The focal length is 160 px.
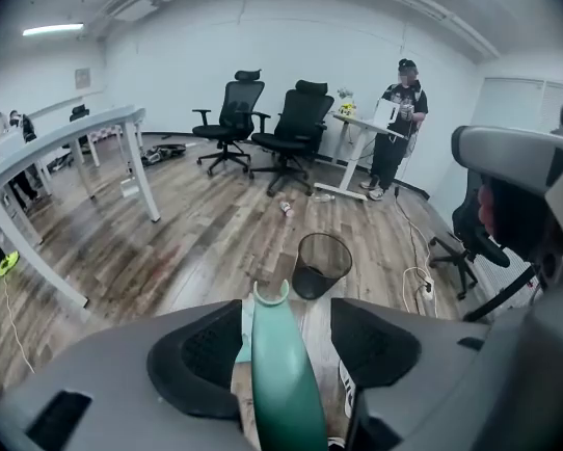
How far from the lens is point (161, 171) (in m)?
1.495

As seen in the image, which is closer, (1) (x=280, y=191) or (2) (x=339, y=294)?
(2) (x=339, y=294)

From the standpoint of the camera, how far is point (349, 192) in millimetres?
1540

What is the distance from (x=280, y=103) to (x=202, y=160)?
1.528m

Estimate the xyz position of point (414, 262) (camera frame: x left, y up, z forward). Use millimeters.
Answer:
(-1074, -303, 1013)

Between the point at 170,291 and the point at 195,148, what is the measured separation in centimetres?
229.9

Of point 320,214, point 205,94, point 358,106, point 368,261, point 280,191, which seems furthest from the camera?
point 205,94

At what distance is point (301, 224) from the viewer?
3.783ft

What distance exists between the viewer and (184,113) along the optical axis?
2479mm

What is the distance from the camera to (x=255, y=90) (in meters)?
1.418

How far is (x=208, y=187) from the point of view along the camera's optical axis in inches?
53.40

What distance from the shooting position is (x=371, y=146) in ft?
7.076

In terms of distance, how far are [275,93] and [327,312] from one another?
286.3 cm

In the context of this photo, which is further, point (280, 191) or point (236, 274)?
point (280, 191)

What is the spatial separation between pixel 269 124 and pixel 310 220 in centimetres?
208.4

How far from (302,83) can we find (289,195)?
1.241m

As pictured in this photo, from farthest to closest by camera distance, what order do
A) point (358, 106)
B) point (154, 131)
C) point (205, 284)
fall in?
point (154, 131) → point (358, 106) → point (205, 284)

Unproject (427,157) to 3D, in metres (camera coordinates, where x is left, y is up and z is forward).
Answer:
(-2.430, 1.141, 1.899)

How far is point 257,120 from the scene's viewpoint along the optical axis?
241.1 cm

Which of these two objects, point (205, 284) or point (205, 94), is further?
point (205, 94)

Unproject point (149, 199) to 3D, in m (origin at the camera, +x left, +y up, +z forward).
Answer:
(0.847, 0.167, 0.831)

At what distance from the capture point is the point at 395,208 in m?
1.647

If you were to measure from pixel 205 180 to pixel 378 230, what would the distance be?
67.20 inches
